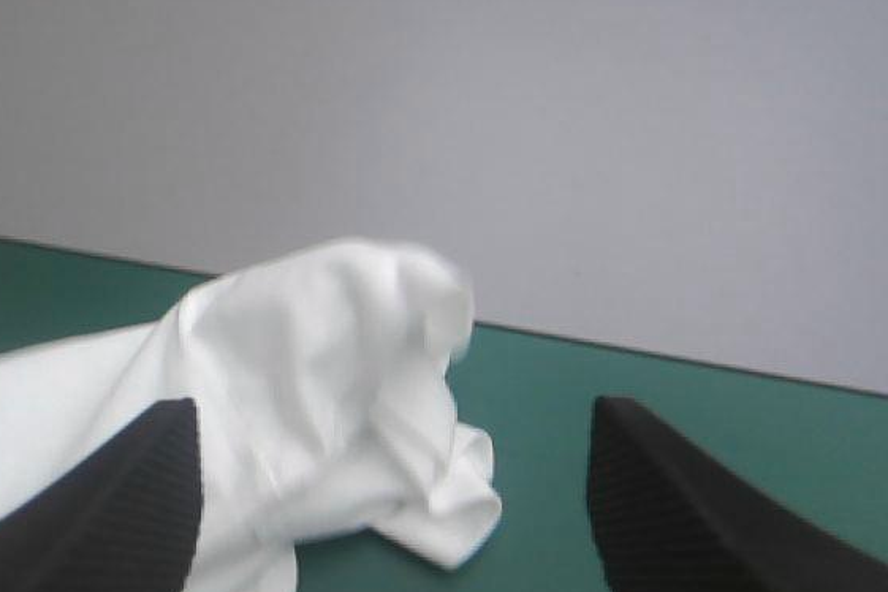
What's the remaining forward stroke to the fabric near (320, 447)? 12.1 centimetres
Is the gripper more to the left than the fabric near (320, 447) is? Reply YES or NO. NO
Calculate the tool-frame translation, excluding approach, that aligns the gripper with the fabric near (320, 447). 2.2 centimetres to the left and 8.4 centimetres down
